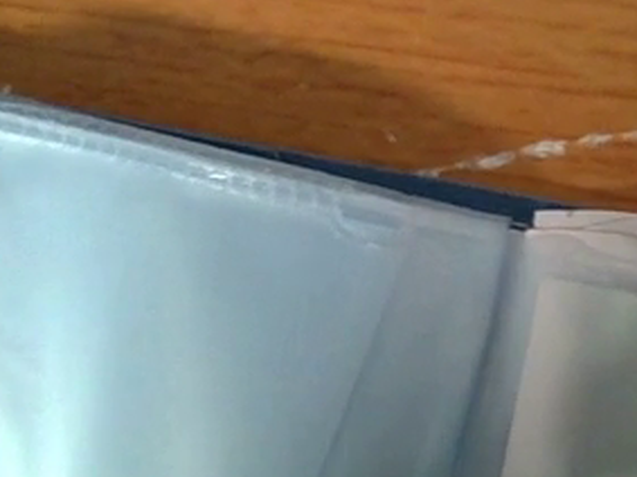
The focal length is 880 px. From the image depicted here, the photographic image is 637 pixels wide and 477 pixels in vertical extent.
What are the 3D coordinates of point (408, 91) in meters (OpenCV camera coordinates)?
(0.010, -0.017, 0.102)

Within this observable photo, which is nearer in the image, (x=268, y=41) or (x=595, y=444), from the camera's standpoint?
(x=595, y=444)

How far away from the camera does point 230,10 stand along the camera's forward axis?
0.366 ft

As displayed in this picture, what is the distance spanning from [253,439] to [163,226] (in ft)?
0.08

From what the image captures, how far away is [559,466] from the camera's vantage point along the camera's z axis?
0.287ft

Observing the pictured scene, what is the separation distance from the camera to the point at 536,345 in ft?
0.29

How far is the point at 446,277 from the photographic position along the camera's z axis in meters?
0.09

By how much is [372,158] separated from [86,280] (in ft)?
0.11

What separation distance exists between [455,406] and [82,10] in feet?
0.23

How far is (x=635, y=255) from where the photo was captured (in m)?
0.09

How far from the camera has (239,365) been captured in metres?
0.10

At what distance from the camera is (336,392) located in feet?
0.30

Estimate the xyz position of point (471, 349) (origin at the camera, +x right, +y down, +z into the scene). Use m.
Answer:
(0.016, 0.012, 0.090)

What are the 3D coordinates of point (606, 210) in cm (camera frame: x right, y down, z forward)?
(3.1, -0.3, 9.2)

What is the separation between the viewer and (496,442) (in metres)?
0.09

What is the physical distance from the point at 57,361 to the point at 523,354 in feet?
0.17

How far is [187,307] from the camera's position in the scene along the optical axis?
9.6 centimetres

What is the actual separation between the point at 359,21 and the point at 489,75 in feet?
0.06

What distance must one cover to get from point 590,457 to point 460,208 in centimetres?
2.9
